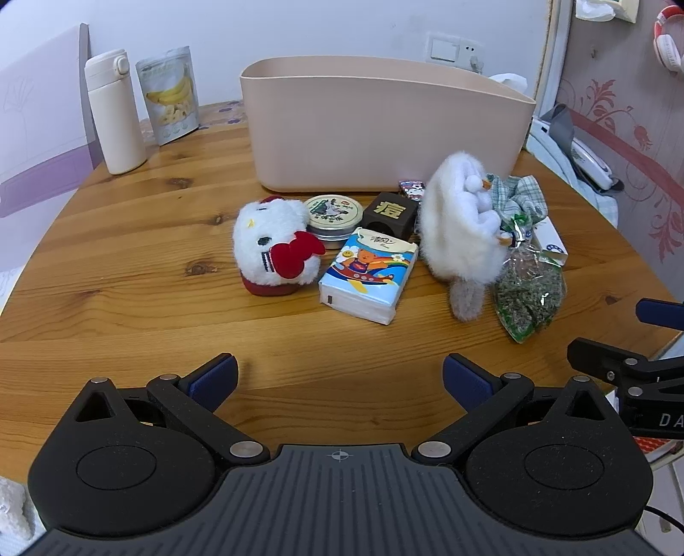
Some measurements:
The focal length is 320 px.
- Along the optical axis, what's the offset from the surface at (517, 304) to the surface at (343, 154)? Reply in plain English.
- From the viewpoint, the surface at (343, 154) is farther than the surface at (517, 304) by approximately 86 mm.
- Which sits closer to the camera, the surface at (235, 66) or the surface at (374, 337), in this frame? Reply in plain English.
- Of the surface at (235, 66) and the surface at (374, 337), the camera is closer to the surface at (374, 337).
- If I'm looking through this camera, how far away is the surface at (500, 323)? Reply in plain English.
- As far as I can tell, the surface at (500, 323) is 201 mm from the camera.
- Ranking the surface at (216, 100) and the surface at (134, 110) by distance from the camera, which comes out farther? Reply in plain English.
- Comparing how far the surface at (216, 100) and the surface at (134, 110) are from the camera, the farther is the surface at (216, 100).
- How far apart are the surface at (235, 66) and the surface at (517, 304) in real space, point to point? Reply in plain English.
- The surface at (517, 304) lies at a distance from the surface at (235, 66) of about 699 mm.
